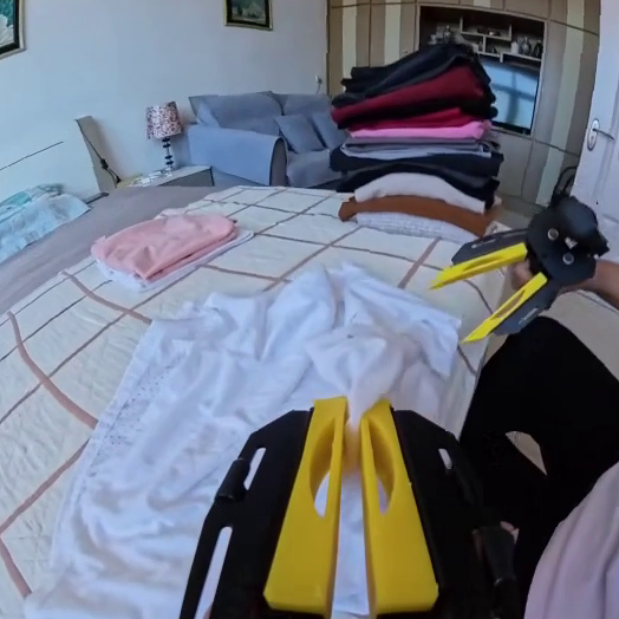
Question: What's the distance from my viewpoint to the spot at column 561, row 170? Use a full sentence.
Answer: The spot at column 561, row 170 has a depth from the camera of 327.8 cm.

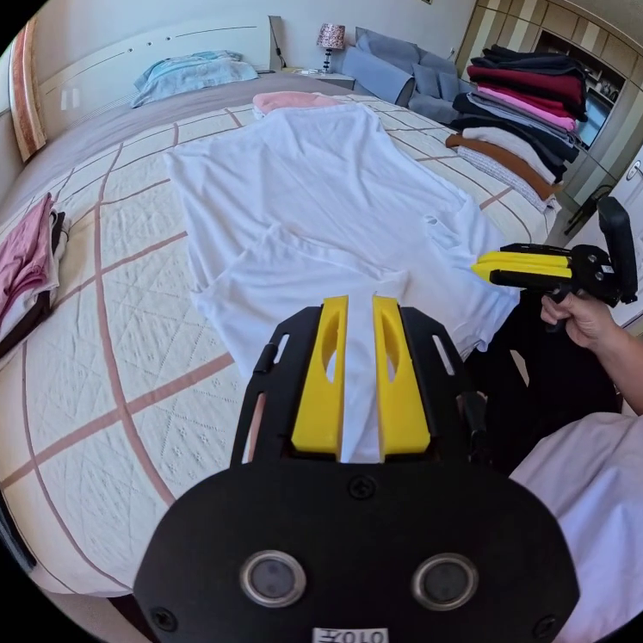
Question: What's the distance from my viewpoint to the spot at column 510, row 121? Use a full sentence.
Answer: The spot at column 510, row 121 has a depth from the camera of 41.9 cm.

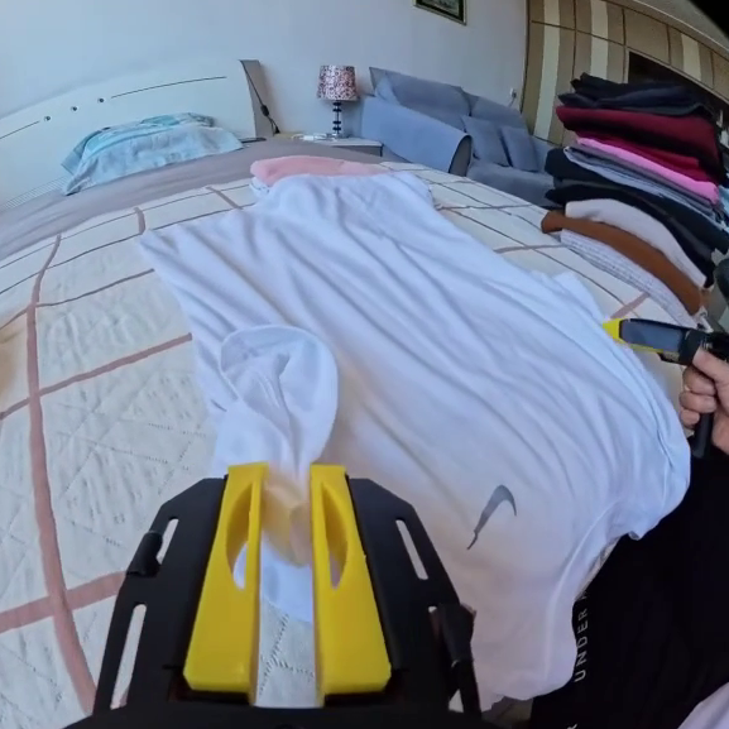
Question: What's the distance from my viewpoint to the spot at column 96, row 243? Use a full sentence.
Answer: The spot at column 96, row 243 has a depth from the camera of 61.5 cm.

